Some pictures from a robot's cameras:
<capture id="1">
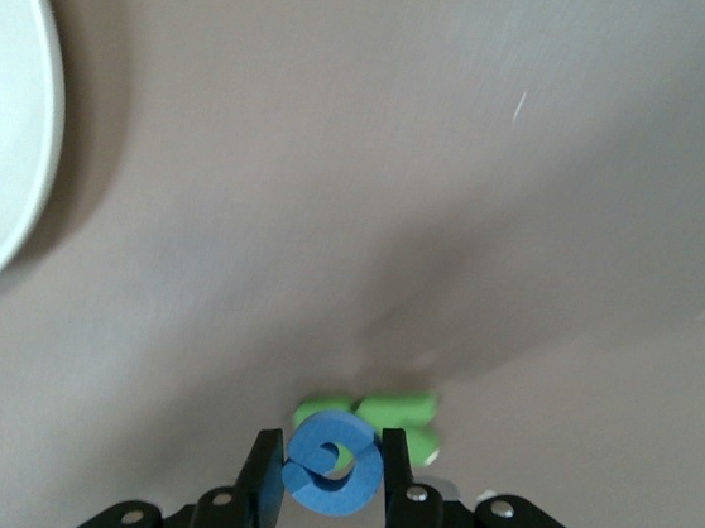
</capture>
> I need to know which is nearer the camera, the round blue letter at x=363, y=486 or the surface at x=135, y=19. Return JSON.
{"value": "round blue letter at x=363, y=486"}
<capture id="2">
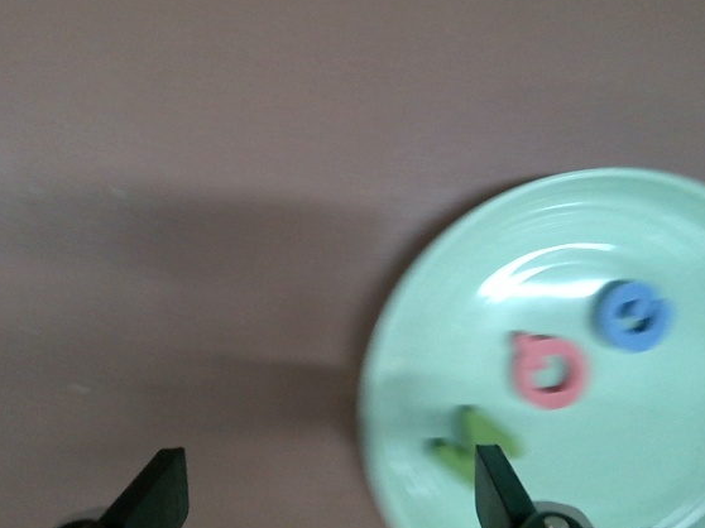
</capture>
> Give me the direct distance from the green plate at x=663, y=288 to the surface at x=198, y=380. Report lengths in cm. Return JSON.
{"value_cm": 21}
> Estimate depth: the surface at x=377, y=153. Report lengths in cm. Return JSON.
{"value_cm": 21}
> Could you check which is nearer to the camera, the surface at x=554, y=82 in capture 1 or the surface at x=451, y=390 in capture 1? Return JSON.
{"value": "surface at x=554, y=82 in capture 1"}
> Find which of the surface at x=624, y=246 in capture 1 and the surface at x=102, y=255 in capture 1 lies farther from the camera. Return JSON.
{"value": "surface at x=102, y=255 in capture 1"}
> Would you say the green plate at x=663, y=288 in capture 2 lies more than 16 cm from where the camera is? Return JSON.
{"value": true}
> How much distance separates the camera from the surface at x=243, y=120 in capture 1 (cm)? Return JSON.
{"value_cm": 18}
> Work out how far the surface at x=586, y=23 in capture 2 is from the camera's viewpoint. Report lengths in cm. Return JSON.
{"value_cm": 21}
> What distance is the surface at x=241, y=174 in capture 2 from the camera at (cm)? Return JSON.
{"value_cm": 22}
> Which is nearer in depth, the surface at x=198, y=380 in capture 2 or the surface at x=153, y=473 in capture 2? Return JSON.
{"value": "surface at x=153, y=473 in capture 2"}
